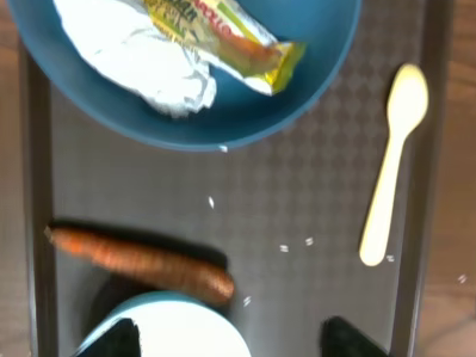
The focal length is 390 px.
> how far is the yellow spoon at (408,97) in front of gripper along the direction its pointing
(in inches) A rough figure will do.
9 inches.
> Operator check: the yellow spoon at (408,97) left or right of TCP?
Right.
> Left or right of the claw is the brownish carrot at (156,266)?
Left.
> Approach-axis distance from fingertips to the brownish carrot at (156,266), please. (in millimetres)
142 millimetres.
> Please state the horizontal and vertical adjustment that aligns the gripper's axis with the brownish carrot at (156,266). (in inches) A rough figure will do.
Left: 2 inches, down: 3 inches.
